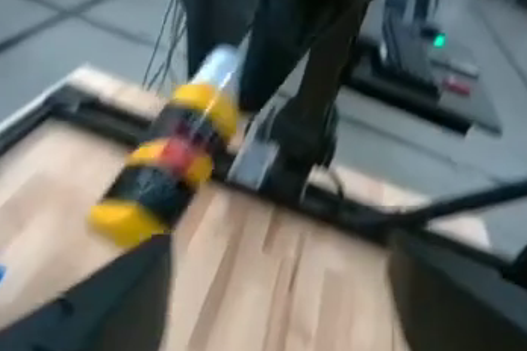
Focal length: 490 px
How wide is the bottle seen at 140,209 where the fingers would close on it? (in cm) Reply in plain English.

In reality, the bottle seen at 140,209 is 3.1 cm wide.

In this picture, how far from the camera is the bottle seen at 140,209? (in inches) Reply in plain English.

The depth of the bottle seen at 140,209 is 7.3 in.

